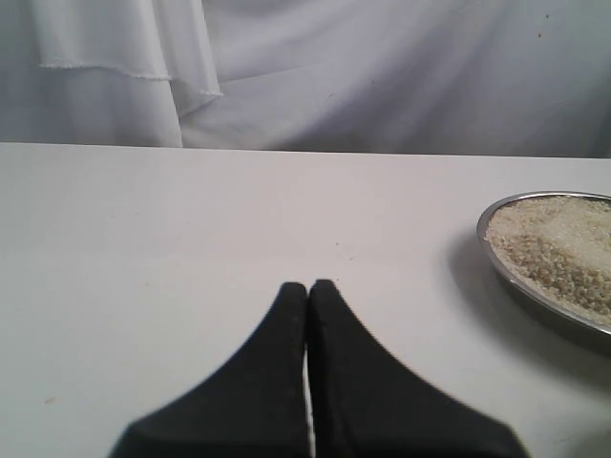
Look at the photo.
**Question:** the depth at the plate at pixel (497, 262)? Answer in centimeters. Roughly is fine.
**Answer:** 37 centimeters

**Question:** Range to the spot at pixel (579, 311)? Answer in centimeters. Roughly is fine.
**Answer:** 35 centimeters

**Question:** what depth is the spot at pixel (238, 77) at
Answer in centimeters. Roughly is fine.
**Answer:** 73 centimeters

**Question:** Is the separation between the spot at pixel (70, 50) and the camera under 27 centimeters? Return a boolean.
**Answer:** false

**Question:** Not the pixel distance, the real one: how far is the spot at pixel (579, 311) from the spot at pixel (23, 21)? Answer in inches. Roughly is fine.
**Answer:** 29 inches

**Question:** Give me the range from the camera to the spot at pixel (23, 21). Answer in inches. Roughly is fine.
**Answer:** 25 inches

